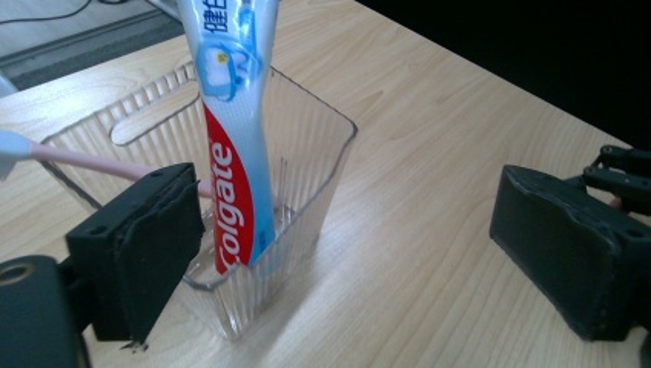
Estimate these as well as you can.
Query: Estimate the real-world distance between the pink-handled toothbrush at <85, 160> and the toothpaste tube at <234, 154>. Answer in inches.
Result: 2.3 inches
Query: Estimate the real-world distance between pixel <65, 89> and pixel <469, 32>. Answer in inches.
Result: 21.1 inches
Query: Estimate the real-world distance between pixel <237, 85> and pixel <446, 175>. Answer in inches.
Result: 8.6 inches
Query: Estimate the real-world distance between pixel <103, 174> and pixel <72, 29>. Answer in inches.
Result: 63.5 inches
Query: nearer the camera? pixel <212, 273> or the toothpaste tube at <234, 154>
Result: the toothpaste tube at <234, 154>
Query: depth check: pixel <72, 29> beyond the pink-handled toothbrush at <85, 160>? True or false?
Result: true
